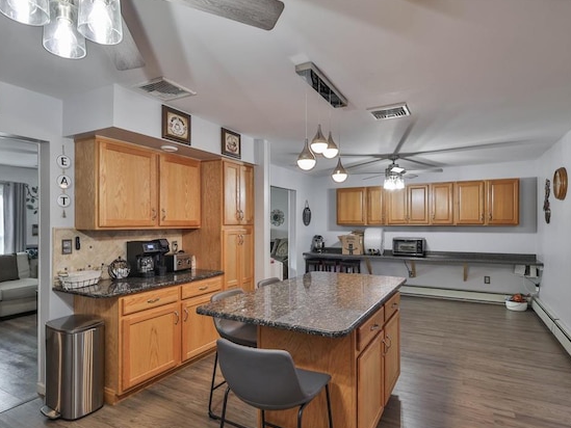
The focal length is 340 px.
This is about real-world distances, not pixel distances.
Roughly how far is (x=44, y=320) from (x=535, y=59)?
13.3 feet

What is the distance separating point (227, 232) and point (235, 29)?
2.38 m

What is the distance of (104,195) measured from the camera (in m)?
2.82

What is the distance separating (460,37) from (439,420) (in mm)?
2508

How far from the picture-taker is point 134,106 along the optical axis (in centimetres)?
274

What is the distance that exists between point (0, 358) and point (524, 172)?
7.53 metres

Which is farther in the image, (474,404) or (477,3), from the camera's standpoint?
(474,404)

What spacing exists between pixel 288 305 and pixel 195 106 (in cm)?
199

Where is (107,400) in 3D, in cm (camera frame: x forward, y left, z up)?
(265, 140, -147)

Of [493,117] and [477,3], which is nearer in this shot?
[477,3]

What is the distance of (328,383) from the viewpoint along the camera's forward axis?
6.01 ft

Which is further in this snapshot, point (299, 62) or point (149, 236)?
point (149, 236)

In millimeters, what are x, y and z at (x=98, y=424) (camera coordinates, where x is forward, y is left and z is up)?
(2373, 1323, -1487)

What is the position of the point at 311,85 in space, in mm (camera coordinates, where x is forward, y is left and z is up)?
(2521, -189, 944)

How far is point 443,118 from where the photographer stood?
11.2ft

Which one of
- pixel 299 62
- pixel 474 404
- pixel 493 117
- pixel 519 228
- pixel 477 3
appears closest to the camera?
pixel 477 3

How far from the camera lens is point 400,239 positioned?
6406 mm

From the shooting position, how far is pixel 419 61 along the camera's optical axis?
2234mm

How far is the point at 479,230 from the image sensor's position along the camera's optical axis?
6.09 metres

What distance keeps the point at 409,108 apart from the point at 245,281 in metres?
2.62

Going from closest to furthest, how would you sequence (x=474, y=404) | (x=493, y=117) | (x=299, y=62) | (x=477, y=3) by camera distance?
(x=477, y=3) → (x=299, y=62) → (x=474, y=404) → (x=493, y=117)

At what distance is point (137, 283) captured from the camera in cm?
297

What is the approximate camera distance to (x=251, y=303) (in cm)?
215
